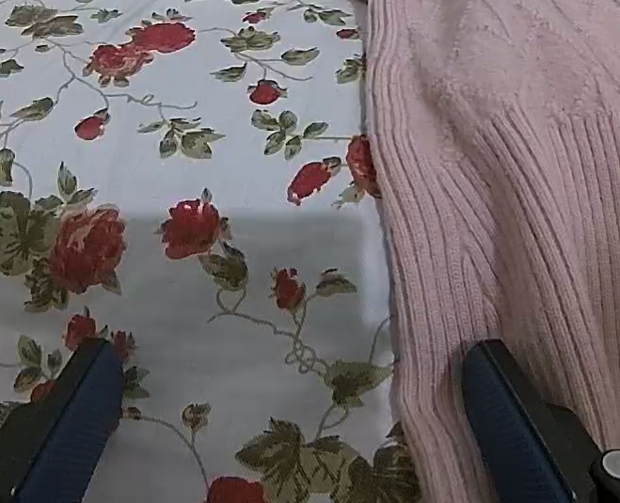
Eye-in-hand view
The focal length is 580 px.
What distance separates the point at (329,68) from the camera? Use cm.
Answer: 15.1 cm.
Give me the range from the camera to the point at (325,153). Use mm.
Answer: 132 mm.
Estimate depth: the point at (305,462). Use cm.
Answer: 10.6 cm.
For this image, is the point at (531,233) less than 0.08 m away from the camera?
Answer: No.
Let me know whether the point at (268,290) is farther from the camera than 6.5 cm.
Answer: Yes.
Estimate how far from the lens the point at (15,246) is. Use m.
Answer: 0.122 m.
